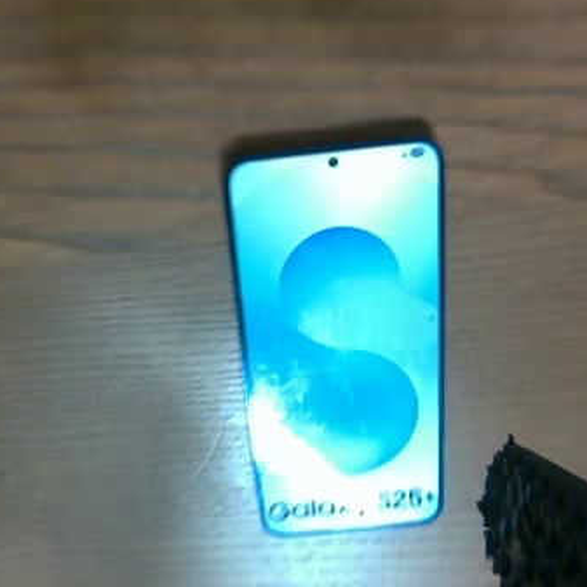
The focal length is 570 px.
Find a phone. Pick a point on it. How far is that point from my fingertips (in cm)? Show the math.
Where the fingertips would meet: pixel (212, 474), depth ≈ 9.5 cm
Phone: pixel (331, 188), depth ≈ 19.6 cm
Forward = object depth - fingertip depth = 19.6 - 9.5 = 10.1 cm
Right of the fingertips ≈ 4.0 cm
Down from the fingertips ≈ -6.3 cm
Distance = √(forward² + right² + down²) = √(10.1² + 4.0² + (-6.3)²) = 12.6 cm
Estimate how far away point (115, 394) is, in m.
0.227
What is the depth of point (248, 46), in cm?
19.0
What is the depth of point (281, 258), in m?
0.203
